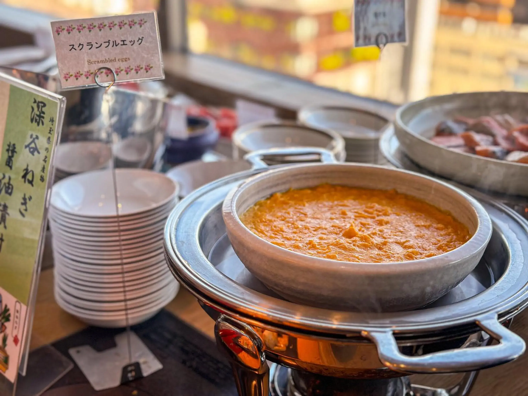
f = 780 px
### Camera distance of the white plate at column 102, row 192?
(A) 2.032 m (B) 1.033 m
(B) 1.033 m

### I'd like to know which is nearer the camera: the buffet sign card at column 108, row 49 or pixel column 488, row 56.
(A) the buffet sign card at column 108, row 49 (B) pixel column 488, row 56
(A) the buffet sign card at column 108, row 49

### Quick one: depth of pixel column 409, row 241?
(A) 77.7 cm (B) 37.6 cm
(A) 77.7 cm

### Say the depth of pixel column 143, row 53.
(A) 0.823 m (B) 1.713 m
(A) 0.823 m

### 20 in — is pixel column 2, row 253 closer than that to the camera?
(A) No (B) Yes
(A) No

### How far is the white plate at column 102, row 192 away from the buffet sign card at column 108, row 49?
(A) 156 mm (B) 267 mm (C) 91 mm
(B) 267 mm

